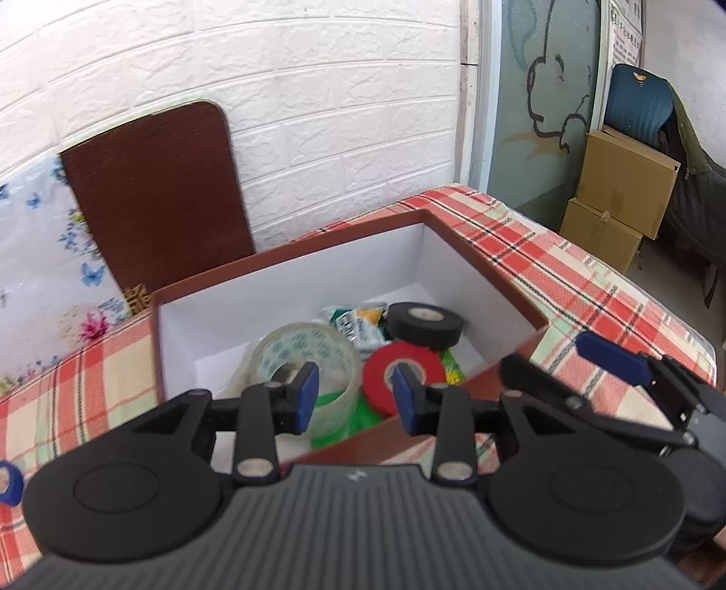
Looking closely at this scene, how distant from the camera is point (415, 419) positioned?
9.3 cm

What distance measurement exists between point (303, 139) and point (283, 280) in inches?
9.76

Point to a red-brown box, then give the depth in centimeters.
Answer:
(481, 268), 28.1 centimeters

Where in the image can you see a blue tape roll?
[9, 484]

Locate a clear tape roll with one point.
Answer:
(291, 350)

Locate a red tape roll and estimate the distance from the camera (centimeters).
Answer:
[379, 371], 27.3 centimeters

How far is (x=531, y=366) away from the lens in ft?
0.44

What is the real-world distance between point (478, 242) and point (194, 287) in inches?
14.81

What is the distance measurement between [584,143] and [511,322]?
1.29 metres

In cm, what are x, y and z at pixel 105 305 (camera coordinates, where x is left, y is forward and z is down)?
(32.4, 35.6, 1.7)

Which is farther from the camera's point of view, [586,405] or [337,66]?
[337,66]

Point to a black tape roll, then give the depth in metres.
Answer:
(424,325), 0.292 metres

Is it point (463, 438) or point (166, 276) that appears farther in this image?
point (166, 276)

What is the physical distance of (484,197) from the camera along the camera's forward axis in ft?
1.85

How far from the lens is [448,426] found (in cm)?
7.5

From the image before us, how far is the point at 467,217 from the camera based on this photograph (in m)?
0.51

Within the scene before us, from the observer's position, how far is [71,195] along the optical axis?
0.27 metres

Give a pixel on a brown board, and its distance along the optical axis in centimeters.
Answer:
(154, 191), 33.8 centimeters

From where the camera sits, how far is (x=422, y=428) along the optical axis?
0.09 meters

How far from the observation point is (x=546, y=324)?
22.2cm

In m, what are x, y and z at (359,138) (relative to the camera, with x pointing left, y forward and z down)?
(-0.009, 0.503, -0.246)

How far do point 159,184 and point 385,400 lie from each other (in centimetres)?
34.0
